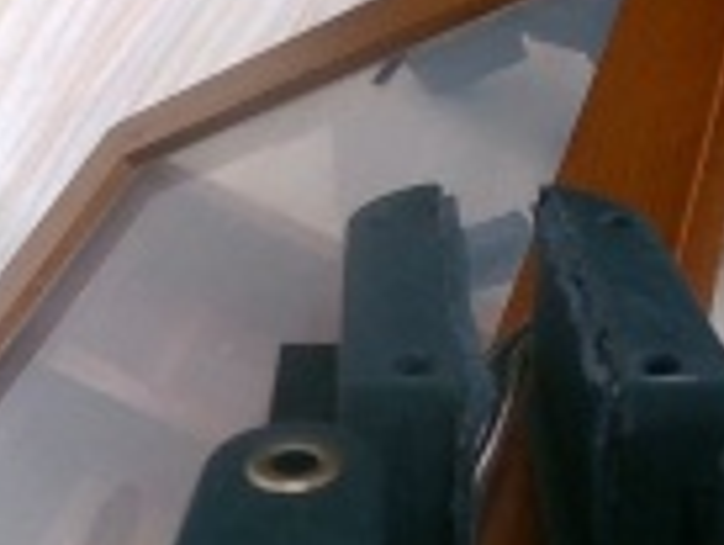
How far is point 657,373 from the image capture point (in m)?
0.080

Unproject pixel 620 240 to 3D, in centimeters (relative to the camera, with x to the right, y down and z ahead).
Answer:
(2.3, -0.3, 10.0)

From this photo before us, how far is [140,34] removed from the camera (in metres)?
0.414

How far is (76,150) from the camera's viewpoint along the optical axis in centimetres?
37.8

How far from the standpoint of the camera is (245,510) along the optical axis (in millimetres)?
69

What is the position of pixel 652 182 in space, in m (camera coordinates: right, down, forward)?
(0.036, -0.011, 0.142)

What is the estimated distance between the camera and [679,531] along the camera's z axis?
3.14 inches

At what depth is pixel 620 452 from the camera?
78 millimetres

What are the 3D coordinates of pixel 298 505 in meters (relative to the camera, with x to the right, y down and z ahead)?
(-0.004, 0.014, 0.069)

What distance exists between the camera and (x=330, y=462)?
0.073 metres

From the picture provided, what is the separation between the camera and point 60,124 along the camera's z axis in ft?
1.253

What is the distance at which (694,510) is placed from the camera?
7.8 centimetres
